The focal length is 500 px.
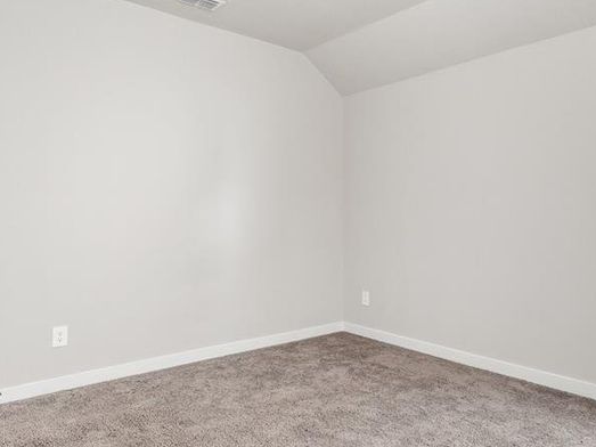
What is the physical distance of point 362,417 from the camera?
2.71 metres

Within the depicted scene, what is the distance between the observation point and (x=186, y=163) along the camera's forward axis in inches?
154

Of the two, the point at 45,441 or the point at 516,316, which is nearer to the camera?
the point at 45,441

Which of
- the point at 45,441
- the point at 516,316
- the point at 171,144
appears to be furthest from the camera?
the point at 171,144

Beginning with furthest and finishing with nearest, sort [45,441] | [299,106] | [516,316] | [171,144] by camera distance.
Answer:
[299,106] > [171,144] > [516,316] > [45,441]

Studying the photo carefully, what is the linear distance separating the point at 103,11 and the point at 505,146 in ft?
9.46

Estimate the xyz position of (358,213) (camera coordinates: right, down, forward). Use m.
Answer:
(0.59, -0.09, 4.65)

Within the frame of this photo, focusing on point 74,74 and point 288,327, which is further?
point 288,327

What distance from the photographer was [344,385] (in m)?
3.24

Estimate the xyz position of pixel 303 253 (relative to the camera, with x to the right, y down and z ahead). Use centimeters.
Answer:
(7, 28, 456)

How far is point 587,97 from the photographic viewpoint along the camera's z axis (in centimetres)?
282

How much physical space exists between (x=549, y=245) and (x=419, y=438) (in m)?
1.53

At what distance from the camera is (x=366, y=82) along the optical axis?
440 cm

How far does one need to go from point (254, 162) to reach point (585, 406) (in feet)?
9.87

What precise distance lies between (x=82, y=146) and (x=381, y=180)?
2.33m

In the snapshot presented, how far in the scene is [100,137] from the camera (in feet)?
11.6

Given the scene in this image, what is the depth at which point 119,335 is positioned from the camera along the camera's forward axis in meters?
3.61

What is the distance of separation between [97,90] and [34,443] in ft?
7.06

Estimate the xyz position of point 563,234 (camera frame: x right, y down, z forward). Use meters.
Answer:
(1.70, 0.07, 2.96)

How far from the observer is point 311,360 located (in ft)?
12.6

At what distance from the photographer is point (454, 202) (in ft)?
12.2

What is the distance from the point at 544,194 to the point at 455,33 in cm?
130
